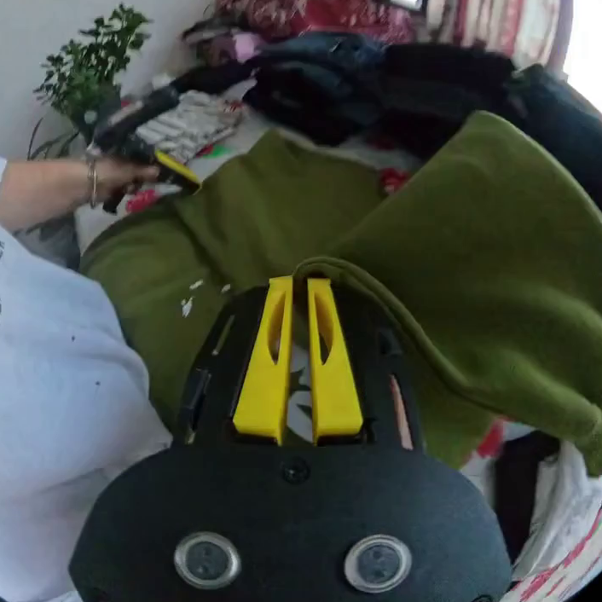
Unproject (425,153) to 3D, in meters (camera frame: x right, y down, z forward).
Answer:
(0.331, -0.376, 0.511)

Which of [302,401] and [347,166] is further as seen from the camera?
[347,166]

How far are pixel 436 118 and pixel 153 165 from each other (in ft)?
1.86

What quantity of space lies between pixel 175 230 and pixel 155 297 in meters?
0.13

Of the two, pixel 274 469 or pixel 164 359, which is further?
pixel 164 359

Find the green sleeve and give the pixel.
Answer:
(506, 269)

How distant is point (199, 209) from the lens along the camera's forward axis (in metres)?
0.40

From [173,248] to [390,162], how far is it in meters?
0.53

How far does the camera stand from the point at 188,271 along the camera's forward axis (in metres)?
0.35

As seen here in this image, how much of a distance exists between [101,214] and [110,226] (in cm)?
12.2

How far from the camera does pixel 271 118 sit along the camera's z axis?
580 millimetres

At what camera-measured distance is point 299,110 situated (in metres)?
0.54

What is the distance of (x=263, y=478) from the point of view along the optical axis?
0.04 metres

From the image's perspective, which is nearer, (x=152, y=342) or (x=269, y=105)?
(x=152, y=342)

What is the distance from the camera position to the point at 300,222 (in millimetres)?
394

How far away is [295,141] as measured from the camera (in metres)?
0.54

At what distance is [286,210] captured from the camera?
0.41 meters

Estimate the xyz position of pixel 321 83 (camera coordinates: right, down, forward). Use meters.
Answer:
(0.057, -0.521, 0.437)
